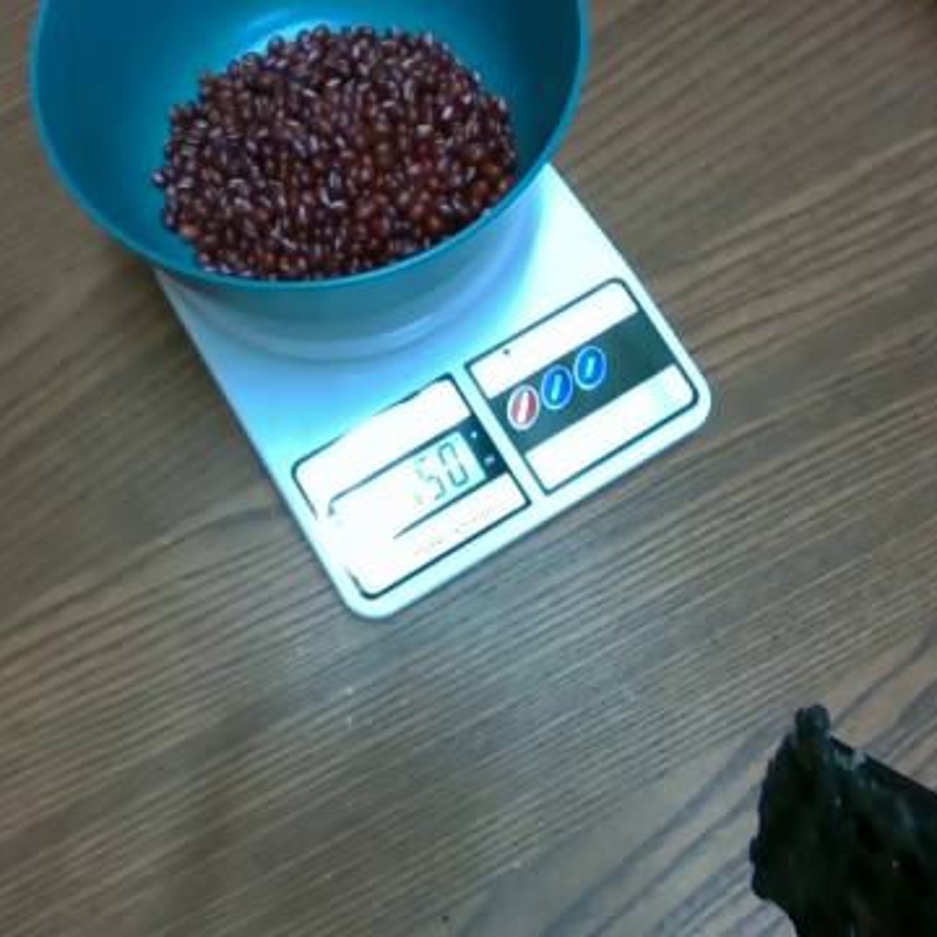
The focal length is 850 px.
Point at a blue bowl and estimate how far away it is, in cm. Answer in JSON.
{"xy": [121, 55], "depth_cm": 28.9}
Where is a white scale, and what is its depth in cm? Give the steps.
Location: (438, 428)
Edge pixels: (261, 455), (613, 248)
Span in the image = √((613 - 261)² + (455 - 248)²) = 408 px
Actual span ≈ 15.2 cm
Distance from the camera = focal length · actual span / span in the image = 850 · 15.2 / 408 = 31.7 cm
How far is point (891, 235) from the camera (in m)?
0.335
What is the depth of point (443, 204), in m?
0.283
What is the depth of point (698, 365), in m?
0.326
